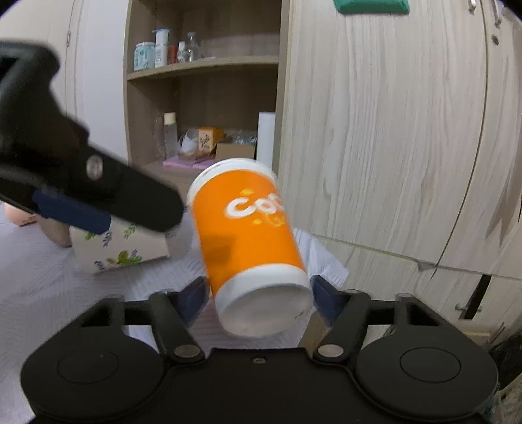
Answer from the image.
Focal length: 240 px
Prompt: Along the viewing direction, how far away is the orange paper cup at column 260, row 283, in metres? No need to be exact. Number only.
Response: 0.11

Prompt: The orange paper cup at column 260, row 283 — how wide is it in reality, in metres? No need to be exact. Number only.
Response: 0.05

